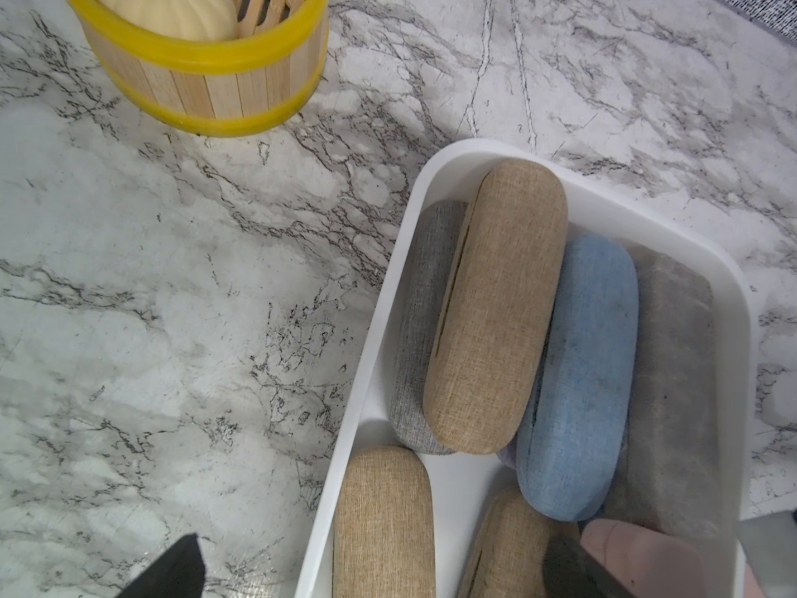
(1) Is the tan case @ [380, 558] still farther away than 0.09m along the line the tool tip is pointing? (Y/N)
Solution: N
